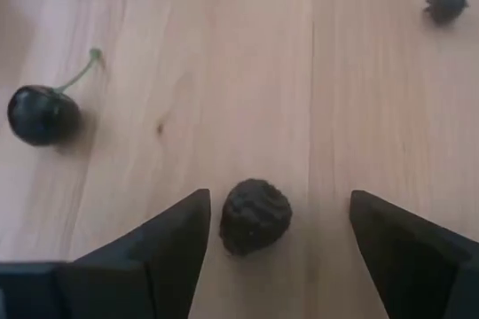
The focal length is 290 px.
Prompt: Suppose something hits the blackberry on the side opposite the cherry at (x=42, y=113). Does the blackberry move left or right in the image?
(1) left (2) right
Response: 1

Prompt: Seen by the camera, which item is not farther left, the cherry at (x=42, y=113) or the blackberry?
(1) the blackberry (2) the cherry
Response: 1

Prompt: If you slide a card upward over the picture from the bottom, which of the cherry at (x=42, y=113) or the blackberry disappears later?
(1) the blackberry (2) the cherry
Response: 2

